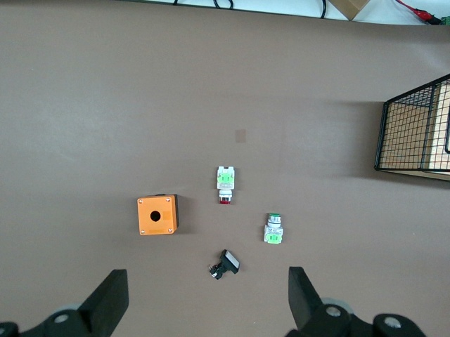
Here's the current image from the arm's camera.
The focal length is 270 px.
**Question:** how far to the orange box at 157,210 from the fingertips
In centimetres, please. Roughly is fine. Say it as you would aloud.
**Answer:** forty-two centimetres

